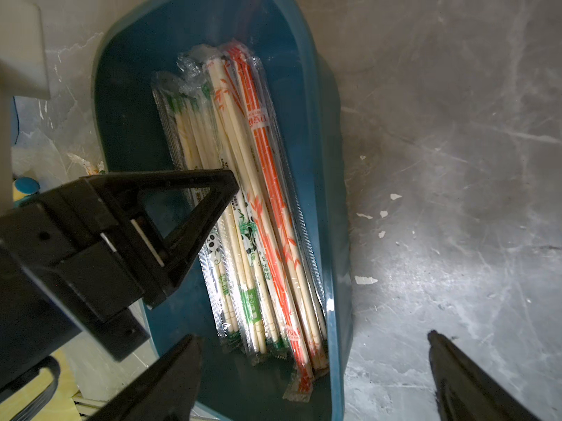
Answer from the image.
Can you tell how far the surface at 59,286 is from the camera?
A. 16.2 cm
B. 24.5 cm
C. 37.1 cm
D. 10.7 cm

D

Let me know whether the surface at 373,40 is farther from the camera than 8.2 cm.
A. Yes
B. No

A

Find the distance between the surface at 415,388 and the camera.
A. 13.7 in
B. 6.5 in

B

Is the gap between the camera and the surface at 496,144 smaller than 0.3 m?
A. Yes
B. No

A

